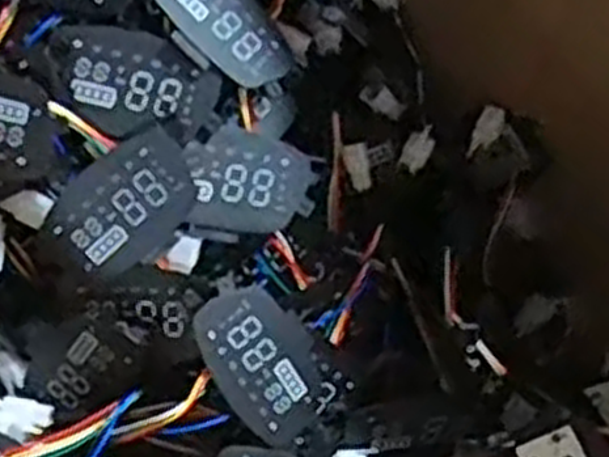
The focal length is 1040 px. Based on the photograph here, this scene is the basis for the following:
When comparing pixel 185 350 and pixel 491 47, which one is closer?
pixel 185 350

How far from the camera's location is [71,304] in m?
0.65

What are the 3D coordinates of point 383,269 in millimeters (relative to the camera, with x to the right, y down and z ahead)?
(53, 28, 708)

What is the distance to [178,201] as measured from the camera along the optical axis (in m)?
0.62

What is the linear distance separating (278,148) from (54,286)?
0.548ft

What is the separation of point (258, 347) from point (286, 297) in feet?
0.17

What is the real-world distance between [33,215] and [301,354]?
7.36 inches

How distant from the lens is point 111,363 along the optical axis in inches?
25.23

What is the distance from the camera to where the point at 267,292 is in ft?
2.14

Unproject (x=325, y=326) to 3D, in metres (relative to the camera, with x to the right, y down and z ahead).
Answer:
(0.014, 0.064, 0.678)

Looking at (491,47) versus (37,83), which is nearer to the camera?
(37,83)

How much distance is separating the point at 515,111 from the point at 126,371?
333 mm

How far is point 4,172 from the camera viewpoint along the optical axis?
0.60 meters

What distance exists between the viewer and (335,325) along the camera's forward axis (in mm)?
682

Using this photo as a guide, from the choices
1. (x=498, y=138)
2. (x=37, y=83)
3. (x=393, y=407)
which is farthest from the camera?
(x=498, y=138)

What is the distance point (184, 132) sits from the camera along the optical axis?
2.076 ft

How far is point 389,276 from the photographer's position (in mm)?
717

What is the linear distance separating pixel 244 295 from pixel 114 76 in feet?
0.50

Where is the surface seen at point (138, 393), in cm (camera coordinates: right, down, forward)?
(-10.4, 10.3, 64.1)

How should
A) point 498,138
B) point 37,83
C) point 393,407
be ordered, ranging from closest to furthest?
point 37,83, point 393,407, point 498,138

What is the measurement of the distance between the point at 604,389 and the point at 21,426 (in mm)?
386

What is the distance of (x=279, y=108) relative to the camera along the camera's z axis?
26.03 inches

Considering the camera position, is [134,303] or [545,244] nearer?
[134,303]
